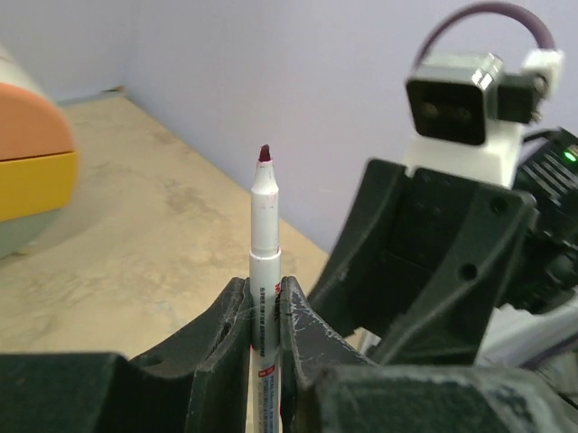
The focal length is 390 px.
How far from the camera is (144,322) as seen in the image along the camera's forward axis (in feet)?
1.656

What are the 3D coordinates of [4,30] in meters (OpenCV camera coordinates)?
(-0.431, -0.282, 0.583)

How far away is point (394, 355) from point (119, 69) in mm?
892

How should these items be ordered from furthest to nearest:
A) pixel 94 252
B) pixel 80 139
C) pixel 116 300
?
pixel 80 139 > pixel 94 252 > pixel 116 300

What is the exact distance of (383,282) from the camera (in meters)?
0.217

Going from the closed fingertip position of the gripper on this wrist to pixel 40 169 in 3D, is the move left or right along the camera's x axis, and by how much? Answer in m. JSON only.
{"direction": "left", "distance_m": 0.246}

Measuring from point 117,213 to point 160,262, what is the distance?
0.365ft

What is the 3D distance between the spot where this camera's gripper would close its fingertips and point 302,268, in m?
0.596

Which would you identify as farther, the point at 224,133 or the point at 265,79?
the point at 224,133

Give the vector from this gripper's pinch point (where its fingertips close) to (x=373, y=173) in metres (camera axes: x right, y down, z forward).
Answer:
(0.054, -0.049, 0.066)

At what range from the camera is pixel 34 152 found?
1.243 ft

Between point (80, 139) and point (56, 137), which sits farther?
point (80, 139)

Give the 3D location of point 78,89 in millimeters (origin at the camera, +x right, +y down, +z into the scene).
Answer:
(-426, -256, 780)

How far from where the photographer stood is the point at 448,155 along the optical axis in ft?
0.682

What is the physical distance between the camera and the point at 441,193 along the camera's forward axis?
20.0 cm

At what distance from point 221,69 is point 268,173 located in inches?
29.01

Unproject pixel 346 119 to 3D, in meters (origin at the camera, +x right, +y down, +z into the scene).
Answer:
(0.106, -0.179, 0.719)

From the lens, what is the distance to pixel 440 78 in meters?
0.185

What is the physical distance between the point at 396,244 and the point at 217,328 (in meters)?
0.143

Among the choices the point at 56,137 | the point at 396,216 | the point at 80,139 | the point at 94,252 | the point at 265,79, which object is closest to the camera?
the point at 396,216

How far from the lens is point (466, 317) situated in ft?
0.587

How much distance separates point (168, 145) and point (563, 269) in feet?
2.364

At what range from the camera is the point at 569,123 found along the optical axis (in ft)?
2.001

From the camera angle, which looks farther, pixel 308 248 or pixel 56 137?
pixel 308 248

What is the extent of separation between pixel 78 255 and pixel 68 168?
0.515ft

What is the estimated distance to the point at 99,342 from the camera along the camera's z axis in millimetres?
460

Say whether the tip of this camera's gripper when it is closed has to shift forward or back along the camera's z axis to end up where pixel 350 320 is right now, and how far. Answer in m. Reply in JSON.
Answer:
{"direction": "forward", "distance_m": 0.062}
